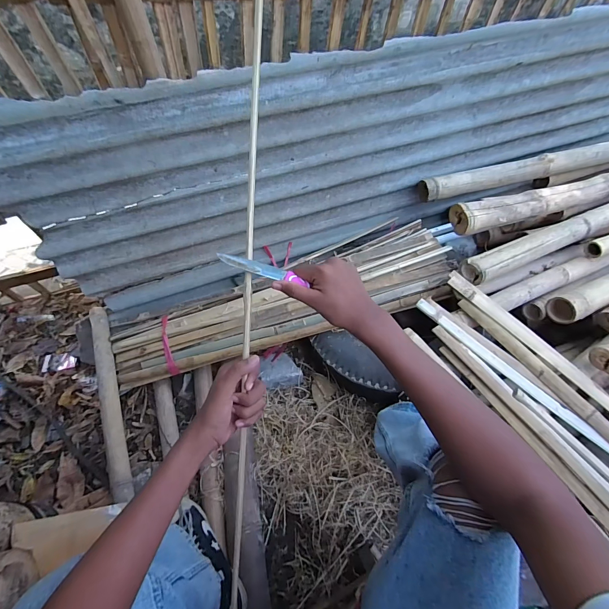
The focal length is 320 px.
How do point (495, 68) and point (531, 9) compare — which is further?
point (531, 9)

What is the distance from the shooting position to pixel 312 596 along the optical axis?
0.708m

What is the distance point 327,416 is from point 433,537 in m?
0.532

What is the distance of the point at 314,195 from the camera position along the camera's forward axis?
963 mm

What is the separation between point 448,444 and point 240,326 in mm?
632

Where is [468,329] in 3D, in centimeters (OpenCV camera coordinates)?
(37.5, 5.5, 75.5)

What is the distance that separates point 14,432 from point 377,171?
4.215ft

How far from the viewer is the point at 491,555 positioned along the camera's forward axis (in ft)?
1.188

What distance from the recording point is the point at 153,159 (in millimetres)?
742

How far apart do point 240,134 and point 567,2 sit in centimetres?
107.8

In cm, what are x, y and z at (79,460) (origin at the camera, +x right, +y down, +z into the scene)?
(-59.7, 41.1, 84.7)

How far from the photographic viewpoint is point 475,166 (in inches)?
43.47

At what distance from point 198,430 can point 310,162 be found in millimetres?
740

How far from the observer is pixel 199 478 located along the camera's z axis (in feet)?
2.664

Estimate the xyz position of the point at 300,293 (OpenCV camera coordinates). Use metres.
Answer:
(-0.006, -0.014, 0.402)

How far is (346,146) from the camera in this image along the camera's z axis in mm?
887

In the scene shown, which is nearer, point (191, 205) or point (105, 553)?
point (105, 553)

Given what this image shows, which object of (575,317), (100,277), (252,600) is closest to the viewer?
(252,600)

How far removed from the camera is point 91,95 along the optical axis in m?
0.618

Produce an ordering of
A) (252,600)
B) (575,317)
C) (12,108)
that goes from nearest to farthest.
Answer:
(12,108) → (252,600) → (575,317)

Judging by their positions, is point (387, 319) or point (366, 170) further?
point (366, 170)

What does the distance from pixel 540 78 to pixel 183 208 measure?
3.512 ft

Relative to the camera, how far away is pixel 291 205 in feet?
3.140
